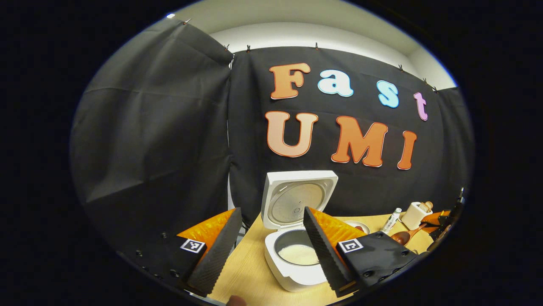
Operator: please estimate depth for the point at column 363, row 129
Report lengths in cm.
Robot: 60.0 centimetres
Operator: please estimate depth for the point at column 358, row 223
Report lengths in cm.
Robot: 51.9 centimetres
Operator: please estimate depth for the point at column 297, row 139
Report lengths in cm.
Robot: 70.3 centimetres
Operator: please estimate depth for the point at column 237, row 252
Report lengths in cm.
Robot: 40.9 centimetres
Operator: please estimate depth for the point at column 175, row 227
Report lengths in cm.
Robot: 48.0 centimetres
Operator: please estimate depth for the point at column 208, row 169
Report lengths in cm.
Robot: 74.6 centimetres
